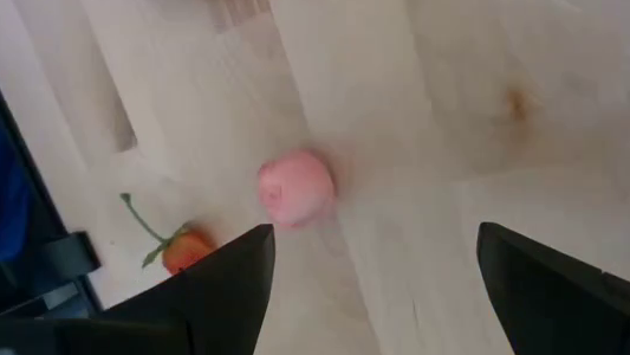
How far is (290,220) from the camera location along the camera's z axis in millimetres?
136

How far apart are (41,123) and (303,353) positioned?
193mm

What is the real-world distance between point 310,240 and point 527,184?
88mm

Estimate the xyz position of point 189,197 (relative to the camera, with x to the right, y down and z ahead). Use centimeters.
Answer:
(-6.0, 0.9, 18.9)

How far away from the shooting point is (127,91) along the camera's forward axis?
0.185 meters

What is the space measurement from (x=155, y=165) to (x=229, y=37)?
7.8cm

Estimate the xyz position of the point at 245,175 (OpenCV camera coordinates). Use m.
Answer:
(-0.030, -0.001, 0.169)

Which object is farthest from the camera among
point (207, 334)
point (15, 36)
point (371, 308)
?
point (15, 36)

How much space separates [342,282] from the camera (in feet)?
0.537

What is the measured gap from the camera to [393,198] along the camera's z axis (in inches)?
5.55

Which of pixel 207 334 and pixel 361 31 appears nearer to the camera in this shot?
pixel 207 334

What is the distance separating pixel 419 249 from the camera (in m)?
0.143

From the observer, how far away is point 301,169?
13.7 centimetres

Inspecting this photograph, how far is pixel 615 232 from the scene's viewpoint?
0.364 ft

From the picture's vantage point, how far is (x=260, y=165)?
0.164 metres

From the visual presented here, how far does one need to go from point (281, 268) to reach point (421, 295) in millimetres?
64

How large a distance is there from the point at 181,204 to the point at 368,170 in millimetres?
101

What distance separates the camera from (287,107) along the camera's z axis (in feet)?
0.489

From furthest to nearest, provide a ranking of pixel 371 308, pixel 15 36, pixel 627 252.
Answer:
pixel 15 36, pixel 371 308, pixel 627 252

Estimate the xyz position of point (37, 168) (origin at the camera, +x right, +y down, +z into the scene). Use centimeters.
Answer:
(-16.8, -0.6, 24.0)

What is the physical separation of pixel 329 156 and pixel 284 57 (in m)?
0.041

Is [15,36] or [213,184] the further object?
[15,36]

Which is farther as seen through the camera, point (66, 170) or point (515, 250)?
point (66, 170)
